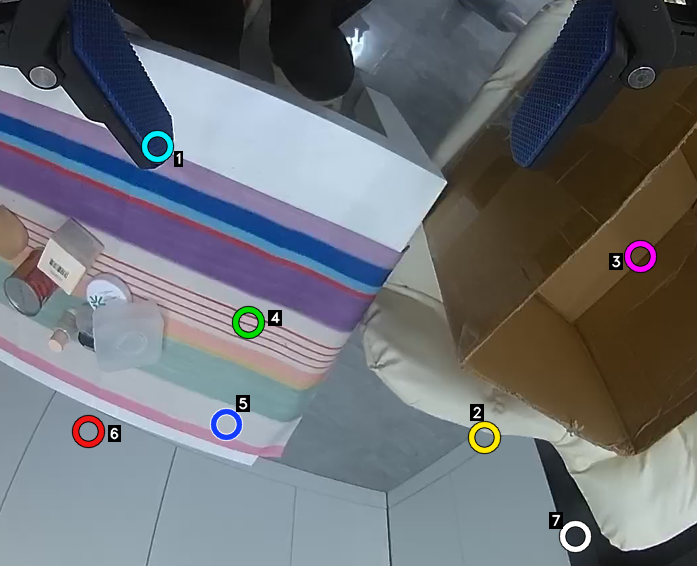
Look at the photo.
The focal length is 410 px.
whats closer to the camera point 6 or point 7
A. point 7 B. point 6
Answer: A
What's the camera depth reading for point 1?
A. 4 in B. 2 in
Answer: A
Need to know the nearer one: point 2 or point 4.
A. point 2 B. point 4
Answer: B
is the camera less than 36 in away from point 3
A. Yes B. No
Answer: A
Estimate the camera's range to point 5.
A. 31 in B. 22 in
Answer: B
